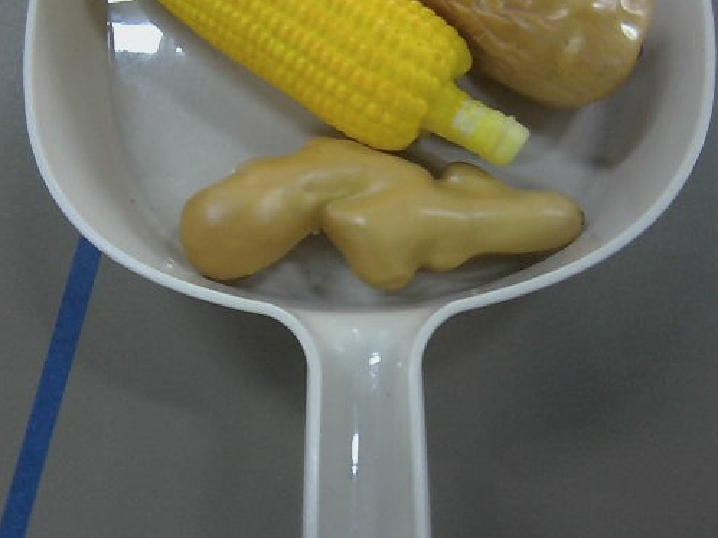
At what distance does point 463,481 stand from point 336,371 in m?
0.078

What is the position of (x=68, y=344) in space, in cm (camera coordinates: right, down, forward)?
(-10.8, 2.8, 24.6)

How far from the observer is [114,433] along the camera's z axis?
24.1cm

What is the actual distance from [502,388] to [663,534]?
0.235 feet

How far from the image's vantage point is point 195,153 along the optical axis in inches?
9.75

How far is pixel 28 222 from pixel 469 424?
0.598 ft

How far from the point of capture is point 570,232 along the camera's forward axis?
0.726 ft

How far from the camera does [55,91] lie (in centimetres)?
22.9

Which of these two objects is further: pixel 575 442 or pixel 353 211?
pixel 575 442

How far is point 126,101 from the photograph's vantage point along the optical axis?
25.2cm

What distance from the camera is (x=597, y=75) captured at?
21.3 cm

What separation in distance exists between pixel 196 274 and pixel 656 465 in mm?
171

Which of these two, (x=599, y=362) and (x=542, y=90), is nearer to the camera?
(x=542, y=90)

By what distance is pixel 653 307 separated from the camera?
244 mm

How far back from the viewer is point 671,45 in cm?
23.1

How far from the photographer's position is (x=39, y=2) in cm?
23.0

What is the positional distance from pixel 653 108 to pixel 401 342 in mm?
122

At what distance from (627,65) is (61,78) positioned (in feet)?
0.627

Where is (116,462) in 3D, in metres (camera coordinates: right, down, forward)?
(-0.087, 0.069, 0.239)

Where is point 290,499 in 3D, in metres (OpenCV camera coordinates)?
(-0.024, 0.081, 0.236)

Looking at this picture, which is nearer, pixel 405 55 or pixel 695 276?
pixel 405 55
